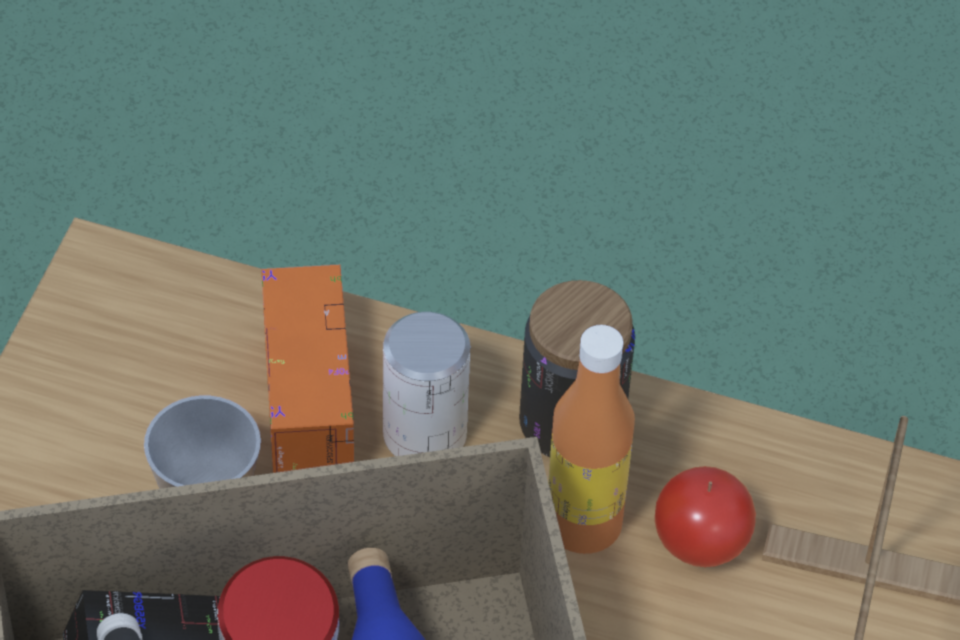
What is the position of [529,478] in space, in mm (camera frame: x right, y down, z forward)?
(36, 115, 2091)

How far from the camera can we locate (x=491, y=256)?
3449mm

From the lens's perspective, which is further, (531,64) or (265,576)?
(531,64)

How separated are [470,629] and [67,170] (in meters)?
1.483

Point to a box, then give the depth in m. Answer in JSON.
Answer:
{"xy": [307, 367], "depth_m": 2.216}

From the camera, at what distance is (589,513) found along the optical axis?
2.181m

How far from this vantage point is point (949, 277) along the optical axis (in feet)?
11.315

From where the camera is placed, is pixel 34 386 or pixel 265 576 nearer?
pixel 265 576

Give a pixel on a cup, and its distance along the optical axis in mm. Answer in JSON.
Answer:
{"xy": [201, 442], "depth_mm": 2238}

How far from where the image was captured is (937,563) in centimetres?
221.5

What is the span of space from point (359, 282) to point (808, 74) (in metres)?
0.656

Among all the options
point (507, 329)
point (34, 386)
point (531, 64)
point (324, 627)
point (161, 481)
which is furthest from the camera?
point (531, 64)

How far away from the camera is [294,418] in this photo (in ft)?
7.174

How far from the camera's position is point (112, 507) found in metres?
2.040

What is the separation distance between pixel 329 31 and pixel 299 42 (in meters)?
0.042

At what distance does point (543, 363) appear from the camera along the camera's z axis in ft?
7.182

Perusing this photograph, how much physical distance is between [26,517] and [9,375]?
0.305m

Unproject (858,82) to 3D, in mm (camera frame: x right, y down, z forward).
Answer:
(477, -299, 3637)

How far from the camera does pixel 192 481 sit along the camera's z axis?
7.387ft
